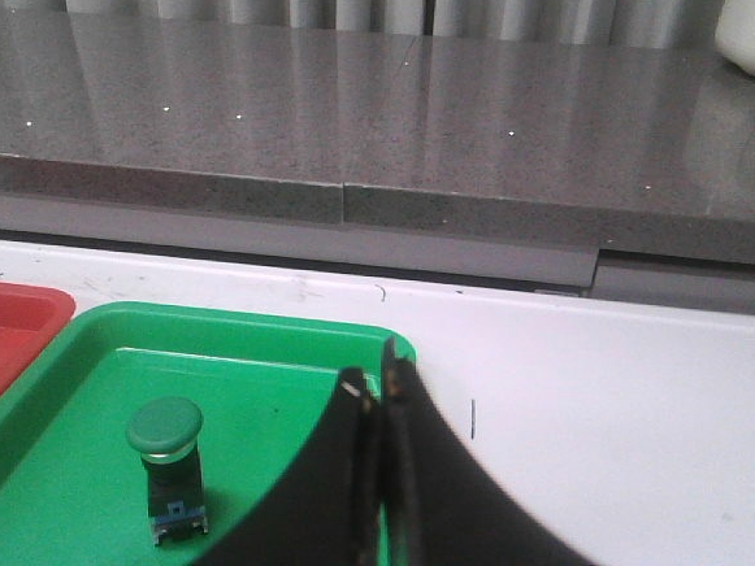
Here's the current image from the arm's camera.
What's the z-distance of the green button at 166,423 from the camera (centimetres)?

33.0 cm.

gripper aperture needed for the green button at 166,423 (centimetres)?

3.6 cm.

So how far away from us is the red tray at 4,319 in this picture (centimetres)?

51.3 cm.

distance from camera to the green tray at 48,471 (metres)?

0.389 m.

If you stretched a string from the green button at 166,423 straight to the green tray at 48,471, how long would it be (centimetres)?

11.7 cm.

